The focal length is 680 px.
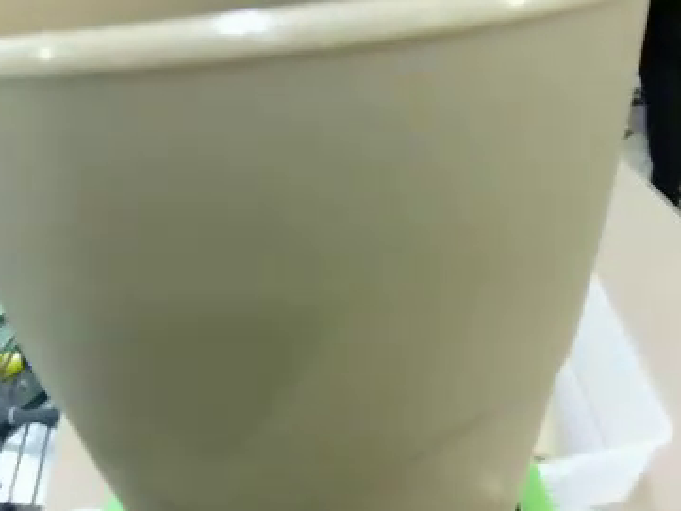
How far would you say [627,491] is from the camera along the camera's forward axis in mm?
384

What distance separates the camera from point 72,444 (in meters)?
0.489

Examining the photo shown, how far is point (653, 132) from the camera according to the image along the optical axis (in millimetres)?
1920

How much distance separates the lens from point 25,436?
2.235 ft

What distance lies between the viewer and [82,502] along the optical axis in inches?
17.34

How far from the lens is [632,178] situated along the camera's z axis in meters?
0.695

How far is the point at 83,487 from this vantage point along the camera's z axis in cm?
45.2

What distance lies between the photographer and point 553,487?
1.178 feet
